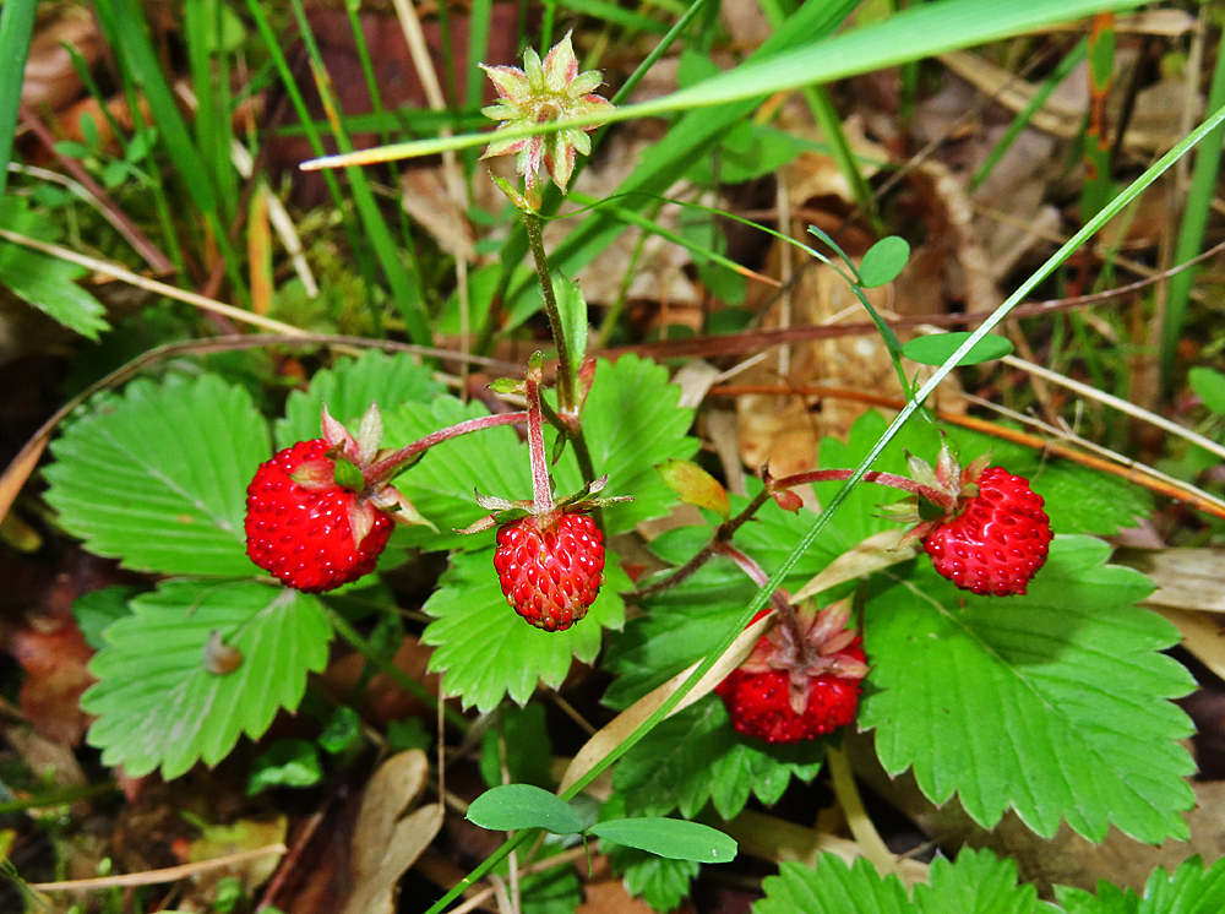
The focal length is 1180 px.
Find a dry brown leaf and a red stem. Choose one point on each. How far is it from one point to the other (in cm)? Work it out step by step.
Dry brown leaf: at (659, 698), depth ≈ 11.5 cm
Red stem: at (867, 477), depth ≈ 10.4 cm
Difference in the image plane ≈ 2.8 cm
Depth difference = 11.5 - 10.4 = 1.1 cm
Distance = √(difference in the image plane² + depth difference²) = √(2.8² + 1.1²) = 3.0 cm
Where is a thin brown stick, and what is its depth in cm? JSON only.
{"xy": [158, 875], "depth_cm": 13.0}
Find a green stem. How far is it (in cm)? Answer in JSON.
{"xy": [553, 315], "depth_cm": 10.0}
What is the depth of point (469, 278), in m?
0.17
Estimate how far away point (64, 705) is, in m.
0.14
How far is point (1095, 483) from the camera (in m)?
0.14
